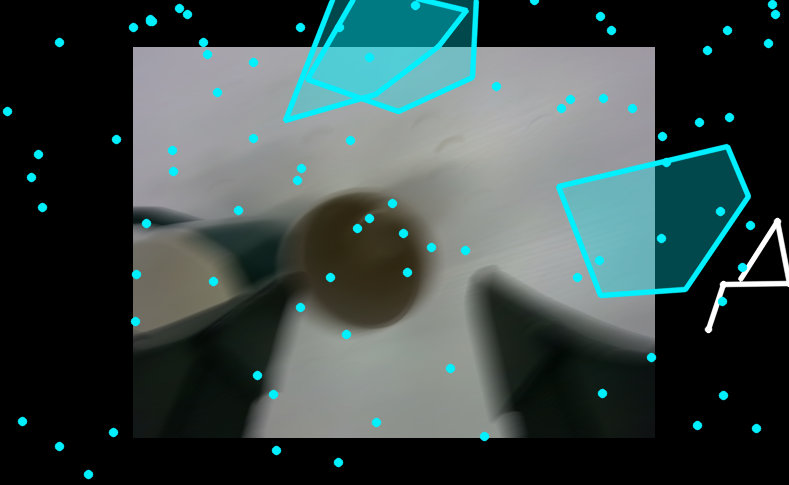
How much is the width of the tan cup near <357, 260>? Approx. 7.7 cm.
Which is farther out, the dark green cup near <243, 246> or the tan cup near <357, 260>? The tan cup.
